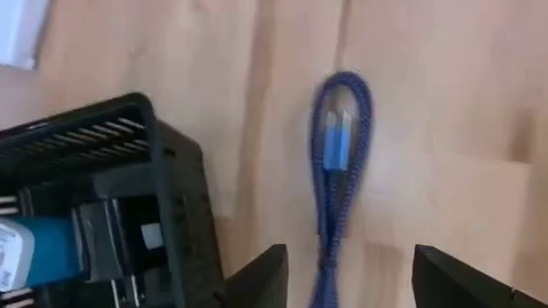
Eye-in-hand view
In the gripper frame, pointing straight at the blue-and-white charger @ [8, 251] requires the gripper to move down.
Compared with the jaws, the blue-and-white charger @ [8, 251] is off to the left.
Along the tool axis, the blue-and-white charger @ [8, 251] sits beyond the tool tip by 6.4 cm.
